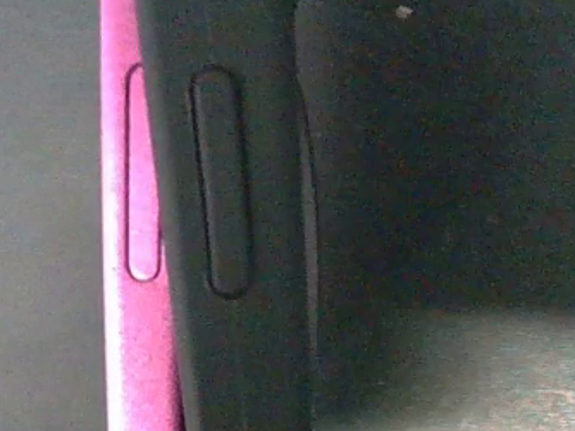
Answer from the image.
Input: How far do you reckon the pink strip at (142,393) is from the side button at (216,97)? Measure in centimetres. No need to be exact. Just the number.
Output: 3
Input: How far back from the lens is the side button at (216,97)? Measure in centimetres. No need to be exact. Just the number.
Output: 5
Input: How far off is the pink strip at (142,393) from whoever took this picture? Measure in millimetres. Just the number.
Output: 68
